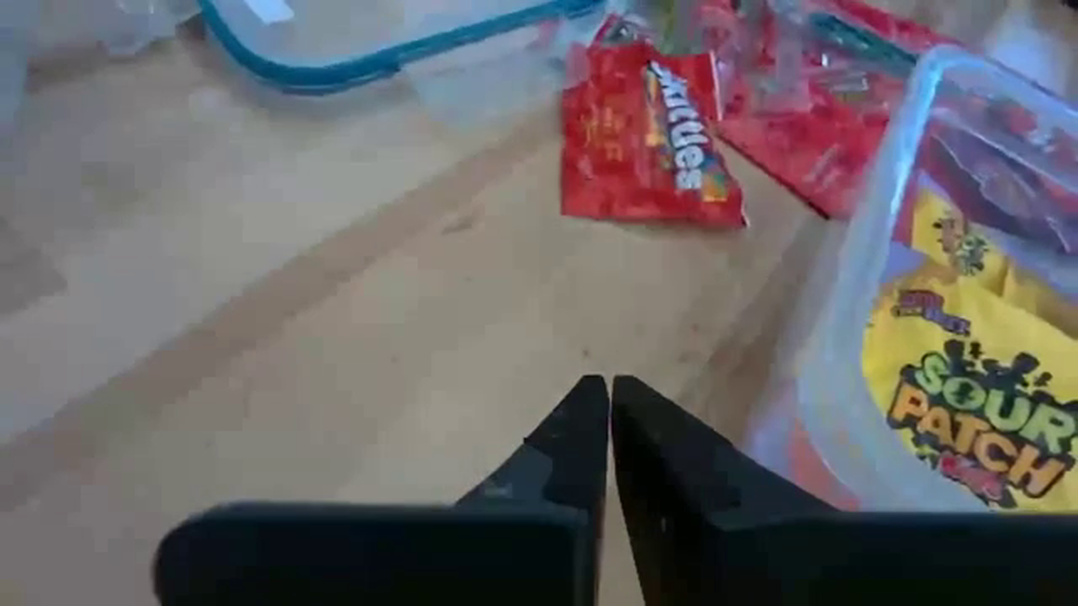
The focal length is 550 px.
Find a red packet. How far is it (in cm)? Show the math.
Pixel: (645, 174)
Edge pixels: (564, 132), (715, 135)
Span in the image = sqrt((715 - 564)^2 + (135 - 132)^2) = 151 px
Actual span: about 6.2 cm
Distance from the camera = focal length * actual span / span in the image = 550 * 6.2 / 151 = 22.6 cm
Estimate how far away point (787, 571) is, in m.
0.04
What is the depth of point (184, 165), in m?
0.17
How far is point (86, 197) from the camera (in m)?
0.16
